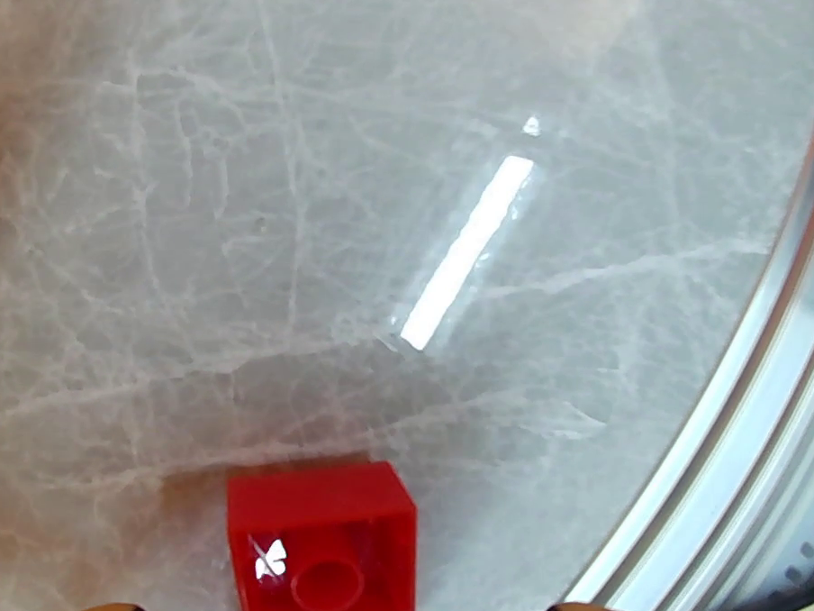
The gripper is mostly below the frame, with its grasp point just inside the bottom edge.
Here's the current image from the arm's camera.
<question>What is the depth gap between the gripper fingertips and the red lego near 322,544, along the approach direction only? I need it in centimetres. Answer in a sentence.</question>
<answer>Only counting the approach direction, the red lego near 322,544 is forward of the fingertip plane by 0.9 cm.</answer>
